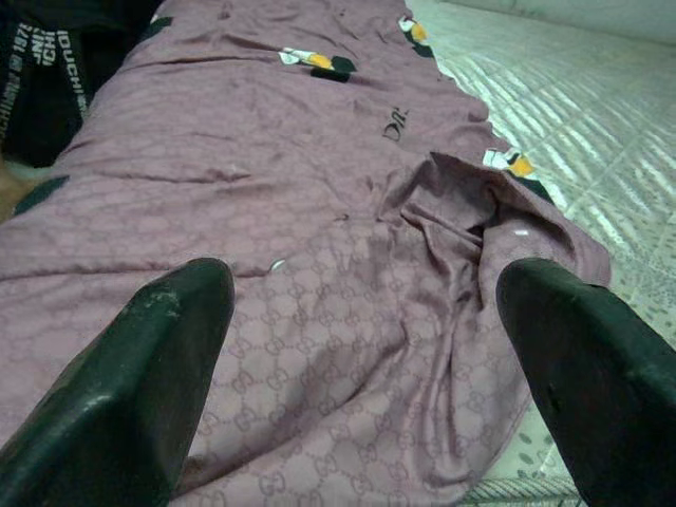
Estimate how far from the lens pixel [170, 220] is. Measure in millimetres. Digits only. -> 335
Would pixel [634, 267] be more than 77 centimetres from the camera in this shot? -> no
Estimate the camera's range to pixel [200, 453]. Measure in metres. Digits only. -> 0.187
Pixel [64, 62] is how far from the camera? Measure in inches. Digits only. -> 34.4
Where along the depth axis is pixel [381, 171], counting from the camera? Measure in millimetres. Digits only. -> 445
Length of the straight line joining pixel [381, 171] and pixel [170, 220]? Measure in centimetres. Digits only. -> 21.5
